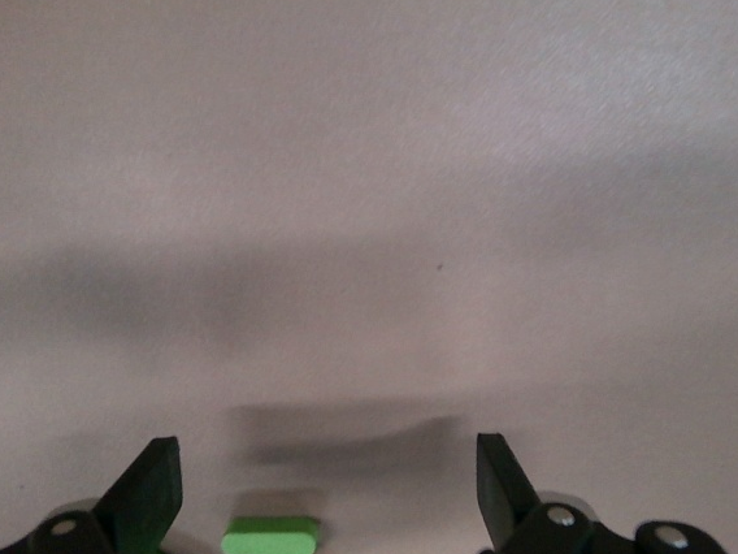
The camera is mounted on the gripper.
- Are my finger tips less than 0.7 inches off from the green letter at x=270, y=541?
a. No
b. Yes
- a
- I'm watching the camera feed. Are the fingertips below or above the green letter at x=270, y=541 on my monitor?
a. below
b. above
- b
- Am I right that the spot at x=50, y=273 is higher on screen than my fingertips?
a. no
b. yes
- b
